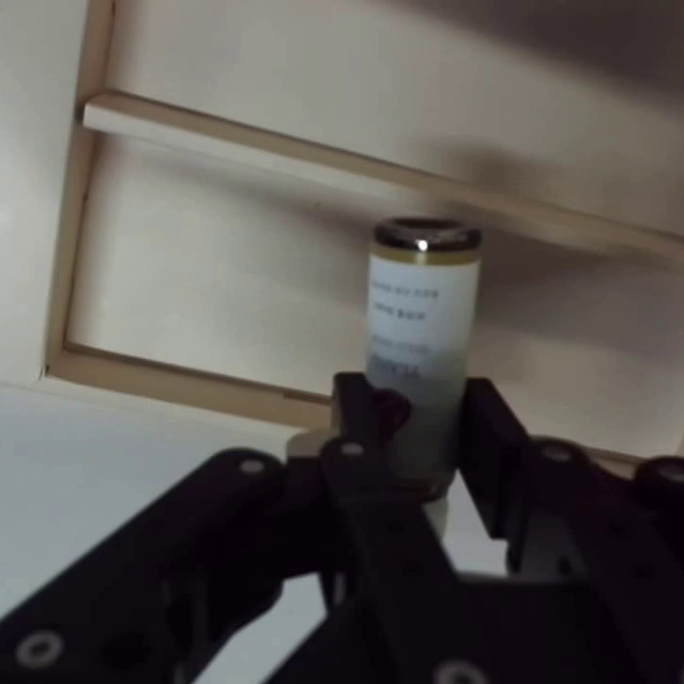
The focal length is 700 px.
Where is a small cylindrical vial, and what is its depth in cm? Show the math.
Location: (420, 303)
Edge pixels: (368, 350), (468, 360)
Span in pixels = √((468 - 368)² + (360 - 350)²) = 100 px
True span ≈ 2.3 cm
Distance from the camera = focal length × true span / span in pixels = 700 × 2.3 / 100 = 16.1 cm
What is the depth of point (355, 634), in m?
0.086
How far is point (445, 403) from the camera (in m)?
0.159
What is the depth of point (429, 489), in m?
0.163
